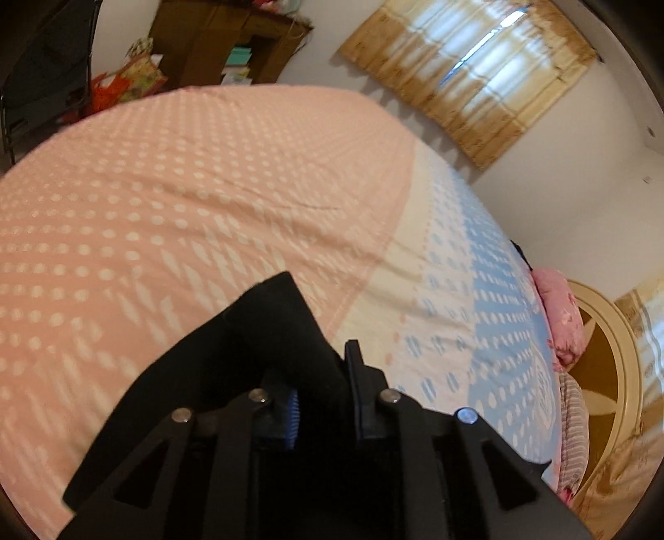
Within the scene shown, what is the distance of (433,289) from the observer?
13.02 inches

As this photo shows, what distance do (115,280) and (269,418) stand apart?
0.118 metres

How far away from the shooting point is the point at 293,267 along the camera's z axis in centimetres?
20.0

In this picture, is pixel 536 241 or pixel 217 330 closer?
pixel 217 330

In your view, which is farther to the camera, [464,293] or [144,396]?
[464,293]

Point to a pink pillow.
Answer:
(560, 316)

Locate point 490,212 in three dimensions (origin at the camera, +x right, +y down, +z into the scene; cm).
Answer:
(147.4, -62.4, 183.9)

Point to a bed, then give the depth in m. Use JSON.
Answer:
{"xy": [187, 200], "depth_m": 0.164}

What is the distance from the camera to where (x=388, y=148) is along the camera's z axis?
56.2 centimetres

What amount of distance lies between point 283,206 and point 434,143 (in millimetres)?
2052

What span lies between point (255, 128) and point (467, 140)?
1964 millimetres

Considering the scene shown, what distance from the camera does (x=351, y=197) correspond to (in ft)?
1.043

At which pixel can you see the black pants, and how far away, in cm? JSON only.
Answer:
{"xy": [266, 332], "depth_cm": 8.3}

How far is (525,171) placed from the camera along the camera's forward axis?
1464 millimetres

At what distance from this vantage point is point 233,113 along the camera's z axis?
0.885 feet

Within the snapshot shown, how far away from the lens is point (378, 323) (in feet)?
0.764

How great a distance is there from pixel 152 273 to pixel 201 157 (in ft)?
0.416

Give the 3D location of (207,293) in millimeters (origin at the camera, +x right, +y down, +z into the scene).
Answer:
(-72, 6, 145)

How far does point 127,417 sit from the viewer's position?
75 millimetres

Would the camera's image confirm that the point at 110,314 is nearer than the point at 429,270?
Yes
